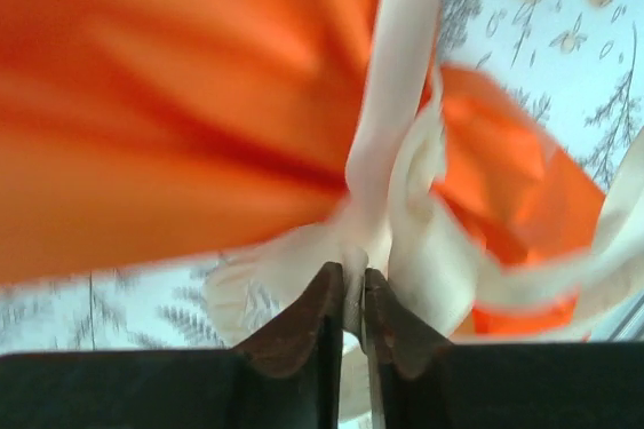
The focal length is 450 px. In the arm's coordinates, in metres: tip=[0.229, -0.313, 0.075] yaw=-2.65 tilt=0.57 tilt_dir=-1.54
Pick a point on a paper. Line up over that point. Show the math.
Paper: pixel (160, 114)
Spot straight below the gripper: (352, 274)
Error right in the picture ≈ -0.055 m
Error up in the picture ≈ 0.051 m
Picture right, in the arm's axes = (cos(yaw), sin(yaw)) = (cos(-2.65), sin(-2.65)) = (-0.882, -0.472)
Picture up, in the arm's axes = (-sin(yaw), cos(yaw)) = (0.472, -0.882)
Move = error right × picture right + error up × picture up = -0.055 × (-0.882, -0.472) + 0.051 × (0.472, -0.882) = (0.073, -0.019) m
Goal = tip + move = (0.229, -0.313) + (0.073, -0.019) = (0.302, -0.332) m
Distance to move = √(0.073² + (-0.019)²) = 0.075 m
Already lined up (within 0.02 m)? 0.075 ≥ 0.02, so no
